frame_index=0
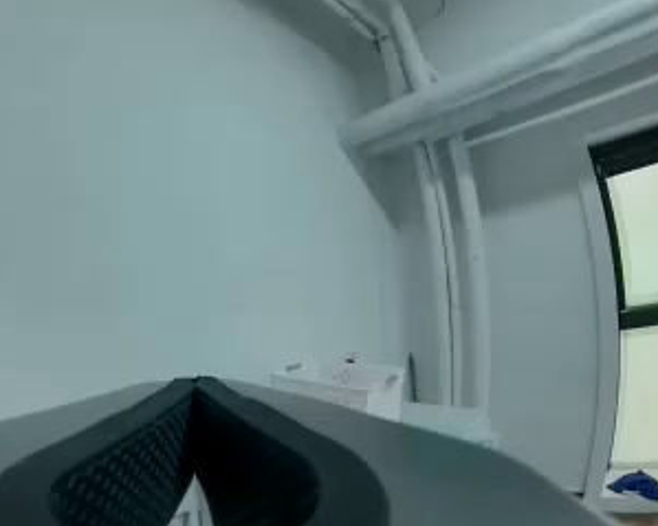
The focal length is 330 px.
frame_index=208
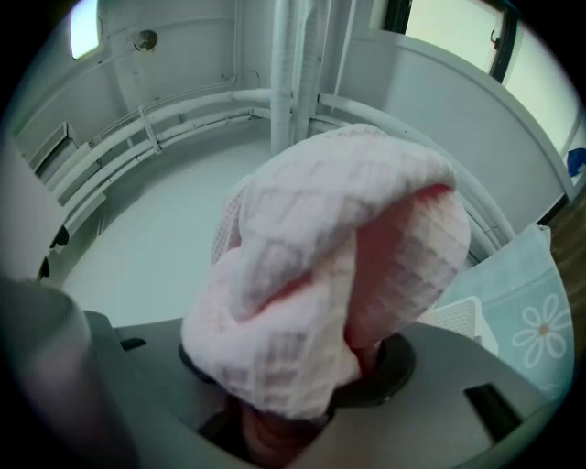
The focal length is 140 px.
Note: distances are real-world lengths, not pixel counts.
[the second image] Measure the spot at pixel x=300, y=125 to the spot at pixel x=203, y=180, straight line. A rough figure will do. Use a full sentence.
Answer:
In the real scene, the spot at pixel x=300, y=125 and the spot at pixel x=203, y=180 are separated by 3 feet, point to point.
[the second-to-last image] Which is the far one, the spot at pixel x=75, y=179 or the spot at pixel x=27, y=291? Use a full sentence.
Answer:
Of the spot at pixel x=75, y=179 and the spot at pixel x=27, y=291, the more remote from the camera is the spot at pixel x=75, y=179.
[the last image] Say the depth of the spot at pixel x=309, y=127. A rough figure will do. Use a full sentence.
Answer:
Looking through the camera, the spot at pixel x=309, y=127 is about 3 feet away.
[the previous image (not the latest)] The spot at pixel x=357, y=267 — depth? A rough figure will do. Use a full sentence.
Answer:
Seen from the camera, the spot at pixel x=357, y=267 lies at a depth of 6 feet.
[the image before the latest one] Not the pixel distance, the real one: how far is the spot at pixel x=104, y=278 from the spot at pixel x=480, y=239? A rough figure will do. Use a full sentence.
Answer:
A straight line from the spot at pixel x=104, y=278 to the spot at pixel x=480, y=239 would be 6 feet long.
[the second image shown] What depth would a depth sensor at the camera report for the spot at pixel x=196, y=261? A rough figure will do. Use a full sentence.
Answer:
The distance from the camera to the spot at pixel x=196, y=261 is 2 feet.
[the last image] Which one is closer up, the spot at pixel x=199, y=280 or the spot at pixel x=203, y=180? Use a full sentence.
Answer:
Looking at the spot at pixel x=199, y=280 and the spot at pixel x=203, y=180, the camera sits closer to the spot at pixel x=199, y=280.
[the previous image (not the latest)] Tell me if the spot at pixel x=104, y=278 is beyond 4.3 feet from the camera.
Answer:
No
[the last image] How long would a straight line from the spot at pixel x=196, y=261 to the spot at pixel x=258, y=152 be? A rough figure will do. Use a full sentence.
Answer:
Going straight from the spot at pixel x=196, y=261 to the spot at pixel x=258, y=152 covers 3 feet.
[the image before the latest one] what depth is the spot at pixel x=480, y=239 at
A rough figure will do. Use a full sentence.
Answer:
The photo places the spot at pixel x=480, y=239 at a depth of 6 feet.
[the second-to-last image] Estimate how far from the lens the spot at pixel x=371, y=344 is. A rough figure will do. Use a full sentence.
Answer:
Seen from the camera, the spot at pixel x=371, y=344 lies at a depth of 6 feet.
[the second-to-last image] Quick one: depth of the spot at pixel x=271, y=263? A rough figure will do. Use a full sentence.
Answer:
From the lens, the spot at pixel x=271, y=263 is about 4 feet away.
